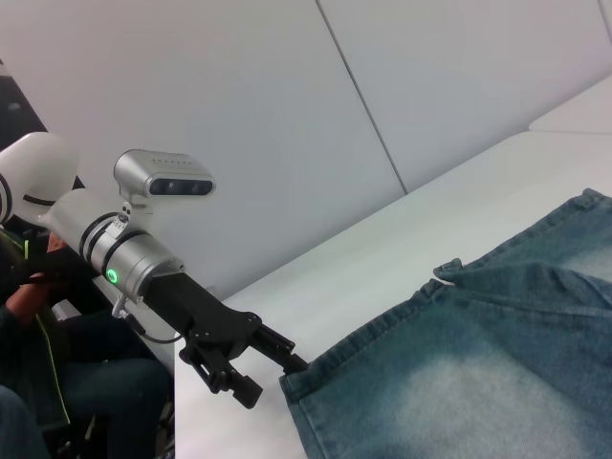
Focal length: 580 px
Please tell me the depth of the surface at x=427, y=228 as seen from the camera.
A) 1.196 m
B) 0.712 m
B)
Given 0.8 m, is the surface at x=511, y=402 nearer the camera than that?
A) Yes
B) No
A)
